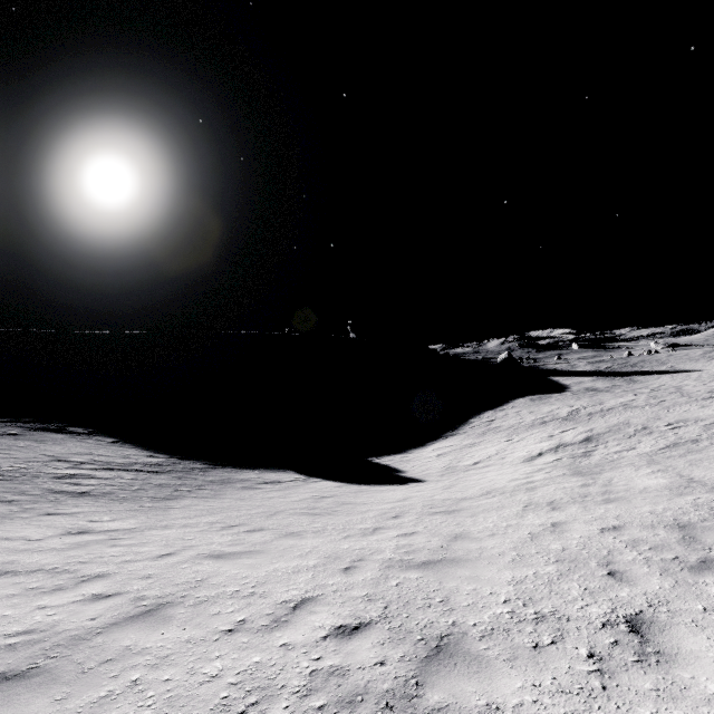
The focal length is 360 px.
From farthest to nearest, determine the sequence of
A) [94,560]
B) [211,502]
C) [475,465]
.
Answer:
[475,465], [211,502], [94,560]

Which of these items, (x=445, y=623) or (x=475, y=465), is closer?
(x=445, y=623)

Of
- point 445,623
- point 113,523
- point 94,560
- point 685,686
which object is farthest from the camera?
point 113,523

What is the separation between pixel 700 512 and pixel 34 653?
11.3m

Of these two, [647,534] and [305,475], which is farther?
[305,475]

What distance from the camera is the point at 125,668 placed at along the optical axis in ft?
12.8

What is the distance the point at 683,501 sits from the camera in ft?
27.0

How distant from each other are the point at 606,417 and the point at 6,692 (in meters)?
28.7

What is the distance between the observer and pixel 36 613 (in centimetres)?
513

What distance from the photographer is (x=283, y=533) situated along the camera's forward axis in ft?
30.1

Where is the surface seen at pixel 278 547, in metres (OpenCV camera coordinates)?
(-1.77, 4.27, 8.02)

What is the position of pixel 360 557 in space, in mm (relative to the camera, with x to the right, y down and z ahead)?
(76, 3905, 6961)

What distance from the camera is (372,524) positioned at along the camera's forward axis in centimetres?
965

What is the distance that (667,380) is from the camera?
41.2m

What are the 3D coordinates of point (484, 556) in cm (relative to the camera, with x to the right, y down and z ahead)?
(235, 367, 657)

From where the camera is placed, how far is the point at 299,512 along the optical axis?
11742 mm

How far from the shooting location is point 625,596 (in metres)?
4.61

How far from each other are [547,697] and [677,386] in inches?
1712

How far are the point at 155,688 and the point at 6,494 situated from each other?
14.7 m

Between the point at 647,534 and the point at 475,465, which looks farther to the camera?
the point at 475,465

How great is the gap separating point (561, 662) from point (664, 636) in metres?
1.21

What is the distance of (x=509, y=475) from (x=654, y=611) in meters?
11.3

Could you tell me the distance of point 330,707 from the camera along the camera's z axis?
318 centimetres
